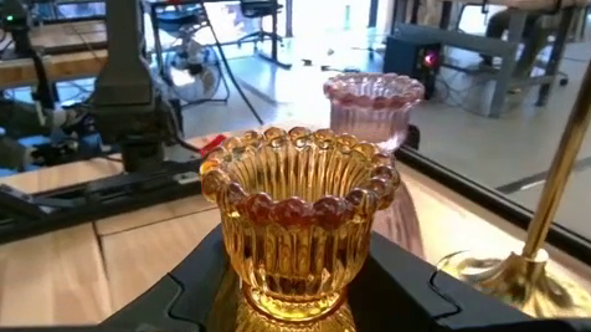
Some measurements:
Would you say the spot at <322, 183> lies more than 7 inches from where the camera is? no
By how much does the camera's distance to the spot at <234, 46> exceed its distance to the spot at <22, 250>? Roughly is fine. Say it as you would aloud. one hundred seventy-two inches
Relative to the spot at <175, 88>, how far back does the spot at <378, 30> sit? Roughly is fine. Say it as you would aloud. sixty-two inches
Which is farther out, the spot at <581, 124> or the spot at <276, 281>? the spot at <581, 124>
